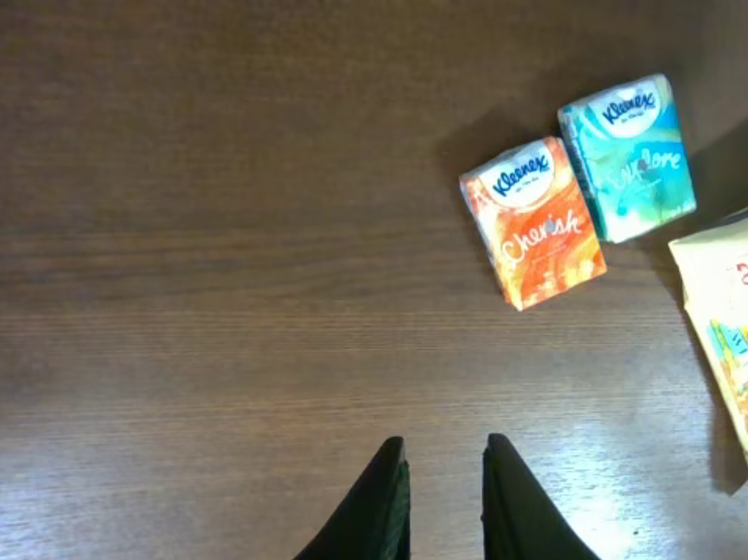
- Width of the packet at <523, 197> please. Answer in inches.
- 2.1 inches
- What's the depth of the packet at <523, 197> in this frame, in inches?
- 9.9 inches
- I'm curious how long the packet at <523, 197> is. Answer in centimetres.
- 7.7 centimetres
